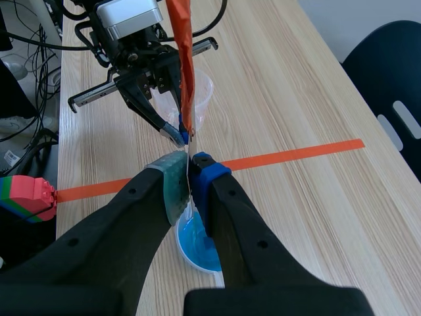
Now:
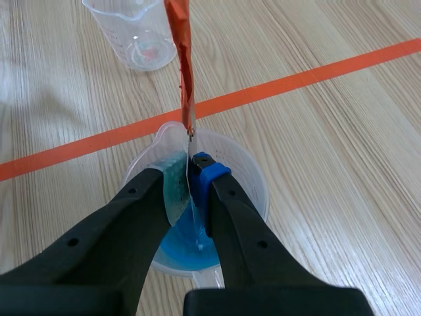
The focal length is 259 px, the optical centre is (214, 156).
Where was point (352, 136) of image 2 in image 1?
[309, 200]
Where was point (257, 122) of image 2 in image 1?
[250, 182]
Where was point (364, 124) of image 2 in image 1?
[318, 193]
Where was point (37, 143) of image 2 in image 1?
[99, 176]
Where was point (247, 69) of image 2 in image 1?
[247, 144]
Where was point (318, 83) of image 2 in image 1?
[293, 161]
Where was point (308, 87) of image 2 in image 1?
[286, 162]
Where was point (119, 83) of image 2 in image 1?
[159, 140]
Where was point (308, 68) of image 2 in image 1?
[287, 149]
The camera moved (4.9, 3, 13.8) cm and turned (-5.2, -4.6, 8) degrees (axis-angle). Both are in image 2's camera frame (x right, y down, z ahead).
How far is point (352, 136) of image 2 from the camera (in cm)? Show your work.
Match in image 1: (309, 200)
Lens distortion: small
Corrected for the turn = (309, 200) rotated by (5.2, 4.6, -8) degrees = (336, 162)
Shift in y = 162 - 136 = 26 px
Pixels from centre = 162 - 156 = 6 px
Depth = (focal length * move down - pixels from centre * move ahead) / shift = (259 * 3 - 6 * 13.8) / 26 = (777 - 82.8) / 26 = 694.2 / 26 = 26.7 cm
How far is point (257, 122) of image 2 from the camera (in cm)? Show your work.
Match in image 1: (250, 182)
Lens distortion: small
Corrected for the turn = (250, 182) rotated by (5.2, 4.6, -8) degrees = (273, 152)
Shift in y = 152 - 122 = 30 px
Pixels from centre = 152 - 156 = -4 px
Depth = (focal length * move down - pixels from centre * move ahead) / shift = (259 * 3 - (-4) * 13.8) / 30 = (777 - (-55.2)) / 30 = 832.2 / 30 = 27.7 cm
